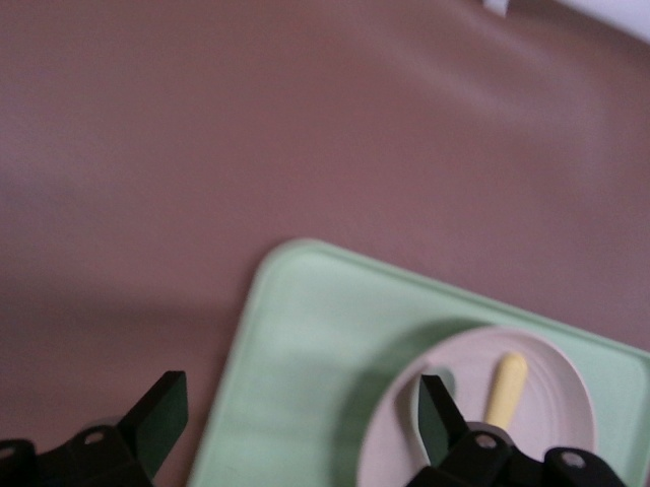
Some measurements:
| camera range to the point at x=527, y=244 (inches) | 12.2 |
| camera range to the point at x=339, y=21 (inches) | 10.4 |
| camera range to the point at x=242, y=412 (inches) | 9.7 |
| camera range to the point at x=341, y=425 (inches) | 10.5 |
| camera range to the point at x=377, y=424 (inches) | 10.2 |
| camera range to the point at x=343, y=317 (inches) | 10.4 |
